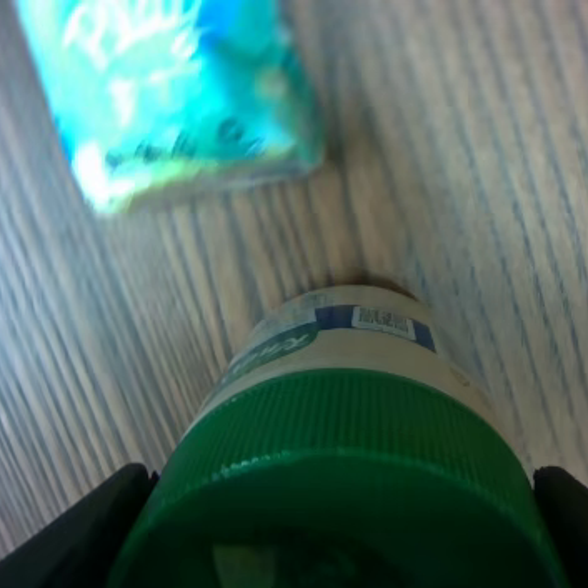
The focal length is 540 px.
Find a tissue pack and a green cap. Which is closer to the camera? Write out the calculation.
Tissue pack: pixel (170, 90), depth ≈ 10.4 cm
Green cap: pixel (347, 467), depth ≈ 6.3 cm
Comparison: 6.3 < 10.4
Answer: green cap
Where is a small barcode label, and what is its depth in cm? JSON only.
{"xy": [370, 317], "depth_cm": 11.2}
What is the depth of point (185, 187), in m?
0.118
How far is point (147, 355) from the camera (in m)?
0.148
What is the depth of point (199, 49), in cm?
10.2
